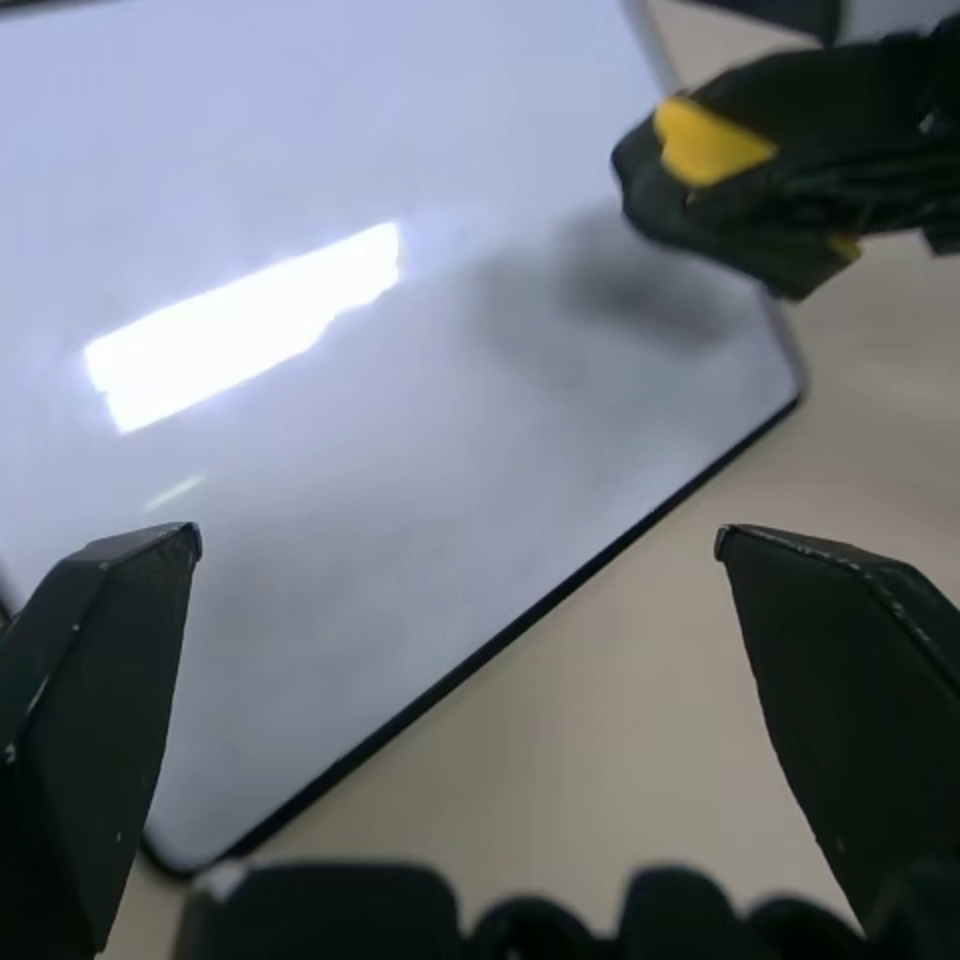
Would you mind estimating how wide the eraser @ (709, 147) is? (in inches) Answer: About 1.0 inches
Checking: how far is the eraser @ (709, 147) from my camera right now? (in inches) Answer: About 7.8 inches
